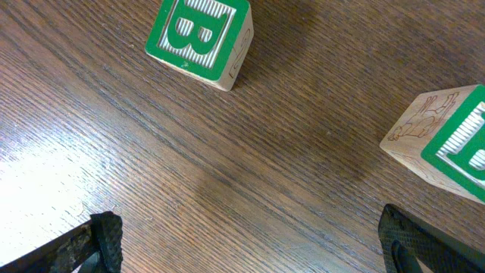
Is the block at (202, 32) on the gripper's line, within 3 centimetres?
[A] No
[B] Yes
A
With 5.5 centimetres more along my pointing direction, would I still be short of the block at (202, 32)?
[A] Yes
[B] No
B
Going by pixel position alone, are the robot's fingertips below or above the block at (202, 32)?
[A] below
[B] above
A
